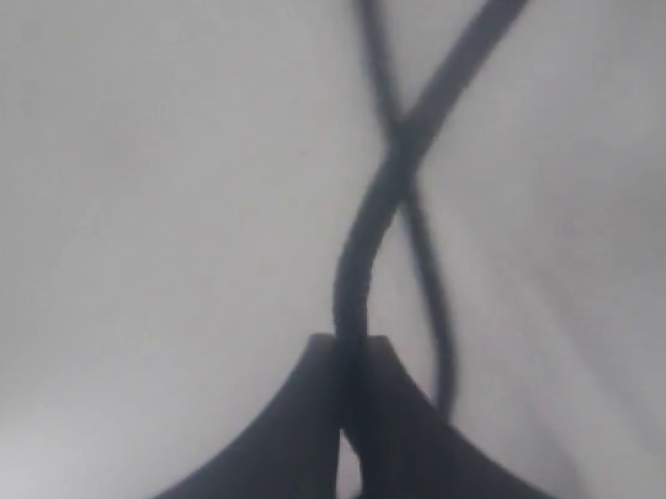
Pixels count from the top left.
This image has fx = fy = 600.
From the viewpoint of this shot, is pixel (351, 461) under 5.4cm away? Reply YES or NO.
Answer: NO
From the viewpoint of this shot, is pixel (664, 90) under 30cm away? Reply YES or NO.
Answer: YES
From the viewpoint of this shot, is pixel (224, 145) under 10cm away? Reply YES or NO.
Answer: NO
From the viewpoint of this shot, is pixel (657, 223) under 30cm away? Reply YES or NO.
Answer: YES
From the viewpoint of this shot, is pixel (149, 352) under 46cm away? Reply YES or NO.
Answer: YES
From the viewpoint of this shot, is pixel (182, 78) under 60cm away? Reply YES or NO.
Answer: YES
